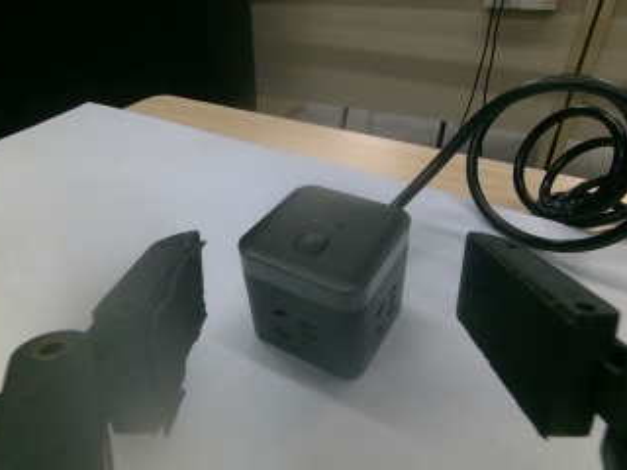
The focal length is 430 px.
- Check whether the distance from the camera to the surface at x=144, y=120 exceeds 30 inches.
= nope
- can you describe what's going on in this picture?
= two black gripper jaws are open on either side of a dark cube-shaped power strip with a button on top. its thick black cord runs back to a coil on the right. behind it are a wooden edge, a pale beige background and a dark area at the upper left.
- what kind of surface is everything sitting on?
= it's a plain white surface, with light wood showing along the back edge.
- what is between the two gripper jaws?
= a dark cube-shaped power strip with sockets on its sides is between the jaws.
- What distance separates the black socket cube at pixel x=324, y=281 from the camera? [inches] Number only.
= 6.3
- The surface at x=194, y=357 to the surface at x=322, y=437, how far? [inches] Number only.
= 2.8
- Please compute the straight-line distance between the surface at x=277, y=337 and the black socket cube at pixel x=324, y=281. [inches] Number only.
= 2.1
